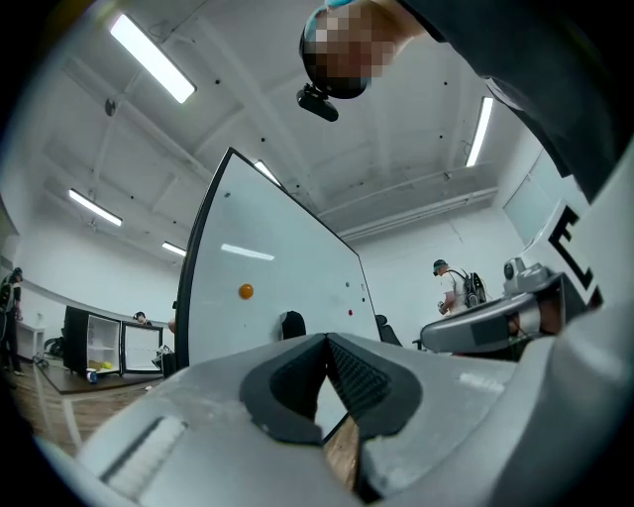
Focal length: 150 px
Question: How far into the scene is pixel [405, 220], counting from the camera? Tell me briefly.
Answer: From where the picture was taken, pixel [405, 220] is about 2.50 m away.

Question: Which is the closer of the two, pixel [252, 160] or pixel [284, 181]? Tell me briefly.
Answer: From the camera's viewpoint, the closer of pixel [252, 160] and pixel [284, 181] is pixel [252, 160].

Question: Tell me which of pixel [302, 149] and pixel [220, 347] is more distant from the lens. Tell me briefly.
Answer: Given pixel [302, 149] and pixel [220, 347], the farther one from the lens is pixel [302, 149].

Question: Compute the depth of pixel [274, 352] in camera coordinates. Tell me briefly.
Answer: Seen from the camera, pixel [274, 352] lies at a depth of 0.07 m.

